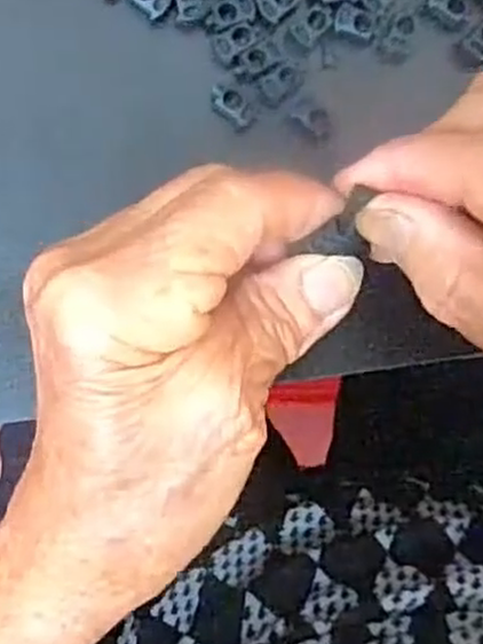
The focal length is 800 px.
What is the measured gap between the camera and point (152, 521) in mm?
178

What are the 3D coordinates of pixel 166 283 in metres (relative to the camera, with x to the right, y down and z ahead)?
(-0.016, -0.008, 0.164)

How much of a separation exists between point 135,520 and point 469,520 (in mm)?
188

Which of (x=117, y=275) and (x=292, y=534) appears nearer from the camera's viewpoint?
(x=117, y=275)

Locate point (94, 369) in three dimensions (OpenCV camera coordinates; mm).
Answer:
(-30, 9, 163)

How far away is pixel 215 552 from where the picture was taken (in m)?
0.324

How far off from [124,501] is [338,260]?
0.079 m

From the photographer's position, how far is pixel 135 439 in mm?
169

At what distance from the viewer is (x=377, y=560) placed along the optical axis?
310 mm

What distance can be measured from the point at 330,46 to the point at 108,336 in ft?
0.482

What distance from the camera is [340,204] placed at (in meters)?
0.203

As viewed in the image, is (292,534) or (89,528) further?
(292,534)

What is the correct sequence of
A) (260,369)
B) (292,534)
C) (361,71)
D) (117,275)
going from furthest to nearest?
(292,534) → (361,71) → (260,369) → (117,275)

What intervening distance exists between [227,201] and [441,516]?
7.84 inches

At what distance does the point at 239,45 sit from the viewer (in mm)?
247

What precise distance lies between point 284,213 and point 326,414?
0.388 m

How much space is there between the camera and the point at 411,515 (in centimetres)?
33.0

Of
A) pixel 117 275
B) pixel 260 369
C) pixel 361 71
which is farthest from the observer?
pixel 361 71

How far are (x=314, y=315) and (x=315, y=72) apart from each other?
9.9 cm

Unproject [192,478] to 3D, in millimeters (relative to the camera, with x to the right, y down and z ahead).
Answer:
(-11, 33, 177)

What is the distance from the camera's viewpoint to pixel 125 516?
0.176m

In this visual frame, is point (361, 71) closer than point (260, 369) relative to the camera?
No

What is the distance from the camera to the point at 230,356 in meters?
0.175
